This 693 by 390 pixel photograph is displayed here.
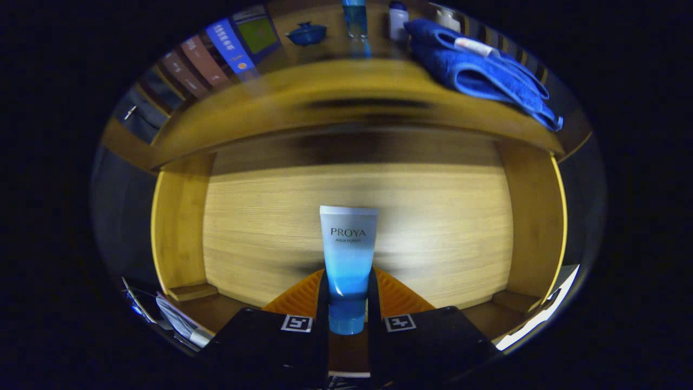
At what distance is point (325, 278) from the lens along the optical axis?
116 mm

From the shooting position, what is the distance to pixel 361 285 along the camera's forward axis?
0.109 meters
